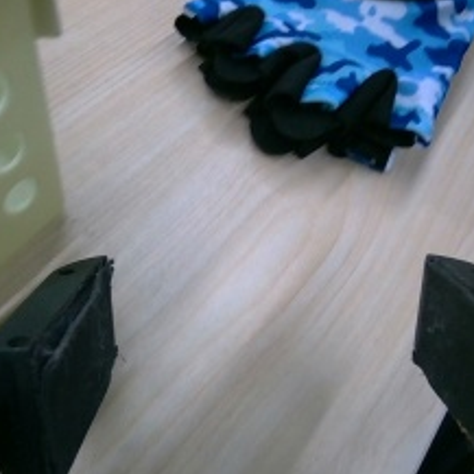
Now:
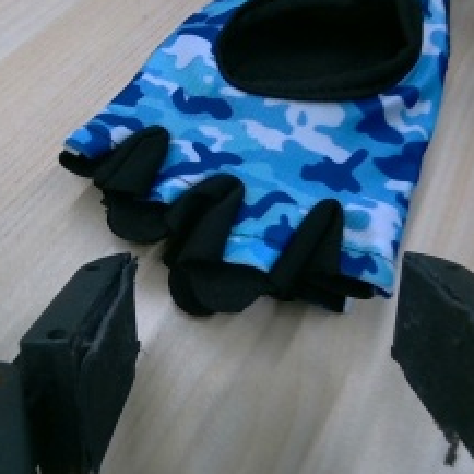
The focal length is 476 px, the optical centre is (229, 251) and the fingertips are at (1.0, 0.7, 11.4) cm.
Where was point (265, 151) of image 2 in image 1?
[339, 33]
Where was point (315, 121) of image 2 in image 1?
[382, 13]
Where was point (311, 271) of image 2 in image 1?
[367, 121]
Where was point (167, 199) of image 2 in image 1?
[262, 53]
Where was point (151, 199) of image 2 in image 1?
[248, 54]
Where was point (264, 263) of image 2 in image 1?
[334, 100]
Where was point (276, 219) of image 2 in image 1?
[346, 74]
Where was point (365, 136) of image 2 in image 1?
[421, 30]
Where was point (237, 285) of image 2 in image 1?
[309, 120]
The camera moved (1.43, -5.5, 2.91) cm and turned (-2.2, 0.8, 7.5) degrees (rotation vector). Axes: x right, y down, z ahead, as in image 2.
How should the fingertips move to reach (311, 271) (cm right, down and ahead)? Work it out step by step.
Match in image 1: (367, 121)
Lens distortion: small
Corrected for the turn = (367, 121) rotated by (2.2, -0.8, -7.5) degrees = (342, 85)
Disparity in y = 85 - 271 = -186 px
Pixels from centre = 85 - 251 = -166 px
Depth = (focal length * move down - pixels from centre * move ahead) / disparity = (476 * (-5.5) - (-166) * 2.91) / (-186) = (-2618 - (-483.06)) / (-186) = -2134.94 / (-186) = 11.5 cm
Right of the camera = (x - centre x) * depth / focal length = (311 - 229) * 11.5 / 476 = 2.0 cm
Down from the camera = (y - centre y) * depth / focal length = (271 - 251) * 11.5 / 476 = 0.5 cm
From the fingertips = (right, down, depth) - fingertips = (2.0, 0.5, 11.5) - (1.0, 0.7, 11.4) = (1.0, -0.2, 0.1) cm
Would the fingertips close on that exact spot? yes
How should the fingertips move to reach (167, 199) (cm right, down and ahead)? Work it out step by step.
Match in image 1: (262, 53)
Lens distortion: small
Corrected for the turn = (262, 53) rotated by (2.2, -0.8, -7.5) degrees = (228, 29)
Disparity in y = 29 - 199 = -170 px
Pixels from centre = 29 - 251 = -222 px
Depth = (focal length * move down - pixels from centre * move ahead) / disparity = (476 * (-5.5) - (-222) * 2.91) / (-170) = (-2618 - (-646.02)) / (-170) = -1971.98 / (-170) = 11.6 cm
Right of the camera = (x - centre x) * depth / focal length = (167 - 229) * 11.6 / 476 = -1.5 cm
Down from the camera = (y - centre y) * depth / focal length = (199 - 251) * 11.6 / 476 = -1.3 cm
From the fingertips = (right, down, depth) - fingertips = (-1.5, -1.3, 11.6) - (1.0, 0.7, 11.4) = (-2.5, -2.0, 0.2) cm
Would the fingertips close on that exact spot? no
